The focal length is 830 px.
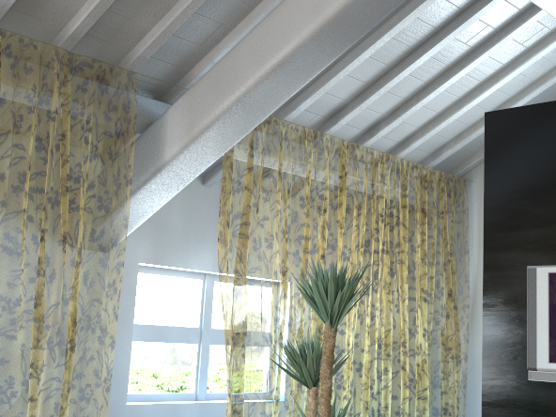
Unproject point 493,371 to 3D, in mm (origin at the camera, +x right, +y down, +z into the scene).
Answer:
(1260, 951, 4863)

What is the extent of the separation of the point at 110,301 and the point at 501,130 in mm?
5701

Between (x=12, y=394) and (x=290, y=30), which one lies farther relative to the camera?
(x=12, y=394)

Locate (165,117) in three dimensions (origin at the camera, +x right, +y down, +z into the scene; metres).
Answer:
(-0.64, -0.52, 4.78)

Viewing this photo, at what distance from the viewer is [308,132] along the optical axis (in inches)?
458

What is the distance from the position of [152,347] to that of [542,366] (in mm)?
2672

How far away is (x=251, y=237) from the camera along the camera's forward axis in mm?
11573

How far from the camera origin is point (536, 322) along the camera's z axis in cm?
466

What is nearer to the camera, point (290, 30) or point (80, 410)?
point (290, 30)

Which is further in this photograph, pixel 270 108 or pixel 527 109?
pixel 527 109

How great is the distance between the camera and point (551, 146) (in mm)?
4803

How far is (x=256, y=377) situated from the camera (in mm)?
11250

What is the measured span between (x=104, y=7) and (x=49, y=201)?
5336mm

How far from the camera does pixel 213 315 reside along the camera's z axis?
6.31 metres

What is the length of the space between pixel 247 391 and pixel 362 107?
6453 millimetres

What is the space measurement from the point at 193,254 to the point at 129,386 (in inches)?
39.8

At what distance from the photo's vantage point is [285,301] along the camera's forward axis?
1584 cm

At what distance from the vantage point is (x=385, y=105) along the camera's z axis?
5.94 metres

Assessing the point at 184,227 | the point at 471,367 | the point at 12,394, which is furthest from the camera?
the point at 12,394

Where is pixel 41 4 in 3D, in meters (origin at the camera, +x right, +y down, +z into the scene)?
(-1.19, -1.03, 4.21)

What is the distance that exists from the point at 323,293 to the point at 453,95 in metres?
2.61

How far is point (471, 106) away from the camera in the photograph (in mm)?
6155

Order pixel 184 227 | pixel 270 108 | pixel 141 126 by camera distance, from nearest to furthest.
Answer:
pixel 270 108, pixel 141 126, pixel 184 227
